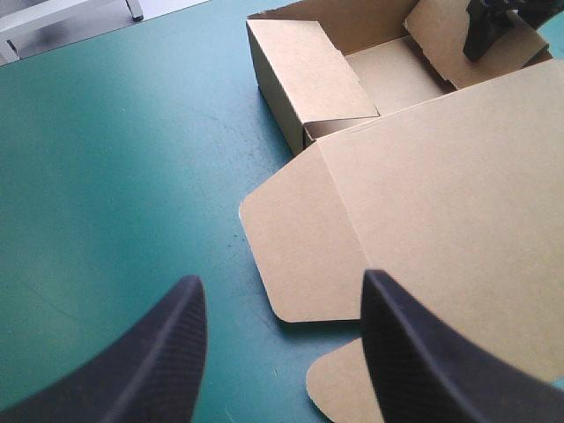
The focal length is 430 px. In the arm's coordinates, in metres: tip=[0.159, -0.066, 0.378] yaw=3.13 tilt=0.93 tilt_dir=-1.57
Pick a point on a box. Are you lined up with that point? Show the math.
Box: at (339, 65)
Going straight down, the gripper lands at: (293, 417)
Offset right in the image: about 0.072 m
Offset up in the image: about 0.362 m
Image right, in the arm's axes = (cos(yaw), sin(yaw)) = (cos(3.13), sin(3.13)) = (-1.000, 0.012)
Image up, in the arm's axes = (-sin(yaw), cos(yaw)) = (-0.012, -1.000)
Move = offset right * image right + offset up * image up = 0.072 * (-1.000, 0.012) + 0.362 * (-0.012, -1.000) = (-0.076, -0.361) m
Target = tip + move = (0.159, -0.066) + (-0.076, -0.361) = (0.083, -0.427) m
Length of the move = sqrt((-0.076)^2 + (-0.361)^2) = 0.369 m
Lined up (within 0.02 m)? 0.369 >= 0.02, so no
